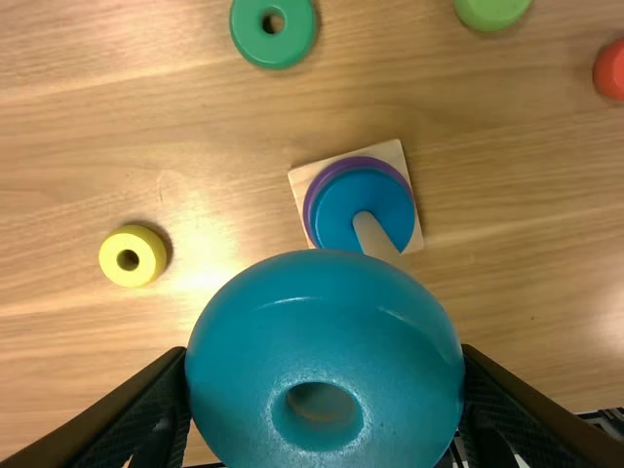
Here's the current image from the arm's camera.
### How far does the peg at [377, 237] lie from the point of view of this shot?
187 millimetres.

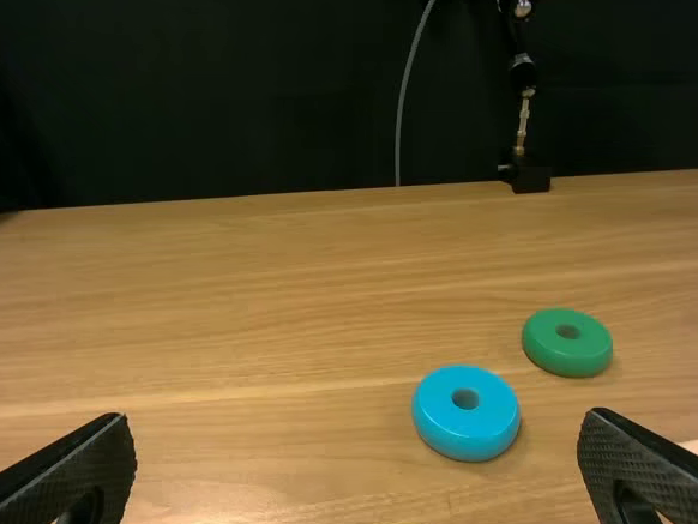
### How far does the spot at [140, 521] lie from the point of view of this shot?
231 millimetres.

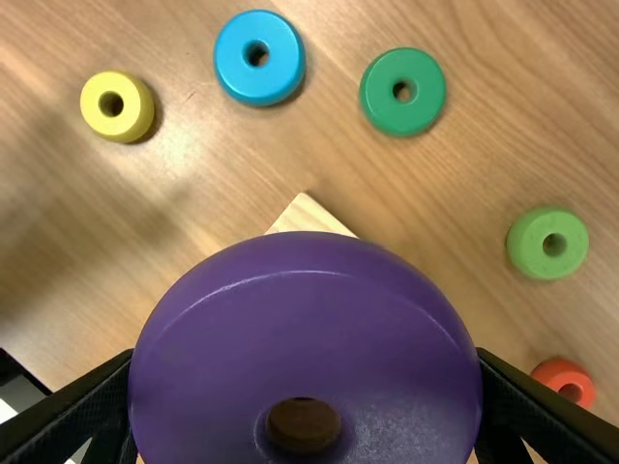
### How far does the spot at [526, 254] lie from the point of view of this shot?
263 millimetres.

